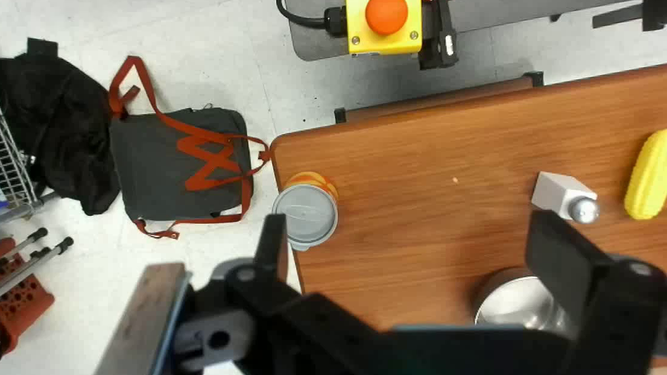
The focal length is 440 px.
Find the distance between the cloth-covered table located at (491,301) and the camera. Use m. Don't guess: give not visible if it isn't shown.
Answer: not visible
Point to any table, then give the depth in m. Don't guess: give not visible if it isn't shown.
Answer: (402,175), 0.5 m
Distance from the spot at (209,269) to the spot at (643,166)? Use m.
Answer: 1.2
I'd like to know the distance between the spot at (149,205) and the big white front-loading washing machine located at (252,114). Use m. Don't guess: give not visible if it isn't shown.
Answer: not visible
